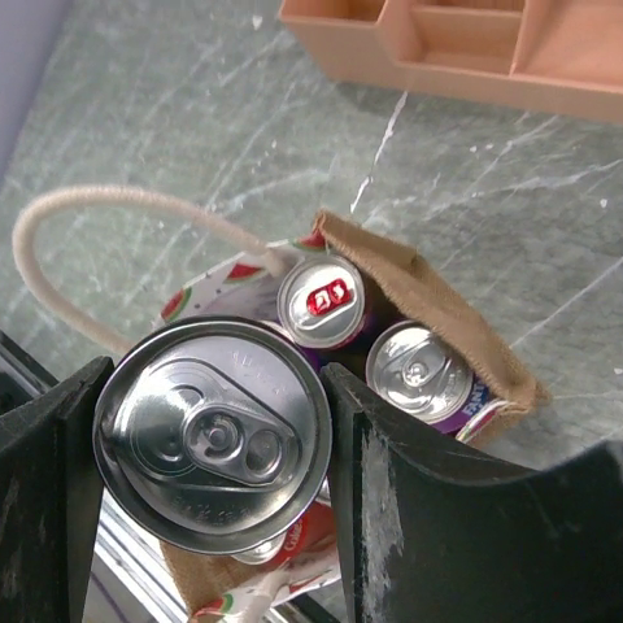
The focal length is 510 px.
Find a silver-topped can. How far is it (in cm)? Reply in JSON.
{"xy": [213, 414], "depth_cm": 11.7}
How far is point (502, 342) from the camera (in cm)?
34.2
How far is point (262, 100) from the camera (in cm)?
48.3
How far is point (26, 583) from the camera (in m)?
0.086
